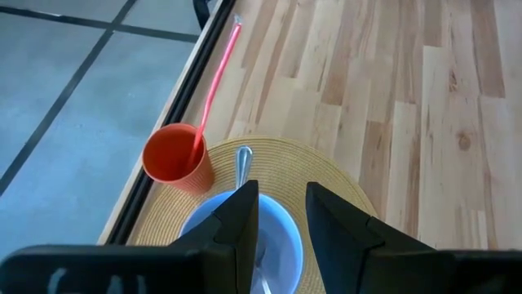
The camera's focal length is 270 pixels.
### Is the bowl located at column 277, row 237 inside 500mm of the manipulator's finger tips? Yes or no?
yes

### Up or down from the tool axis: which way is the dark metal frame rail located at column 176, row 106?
down

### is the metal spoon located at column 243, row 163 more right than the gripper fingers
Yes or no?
no

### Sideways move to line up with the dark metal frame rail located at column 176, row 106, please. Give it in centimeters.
17.0cm to the left

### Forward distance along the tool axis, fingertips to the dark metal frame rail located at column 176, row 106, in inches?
approximately 15.2in

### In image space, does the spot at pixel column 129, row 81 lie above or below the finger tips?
above

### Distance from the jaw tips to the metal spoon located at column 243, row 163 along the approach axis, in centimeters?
approximately 21.1cm

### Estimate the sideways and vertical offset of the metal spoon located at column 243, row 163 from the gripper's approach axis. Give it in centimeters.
3.6cm to the left, then 7.5cm down

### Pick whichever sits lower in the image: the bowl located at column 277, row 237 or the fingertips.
the bowl located at column 277, row 237

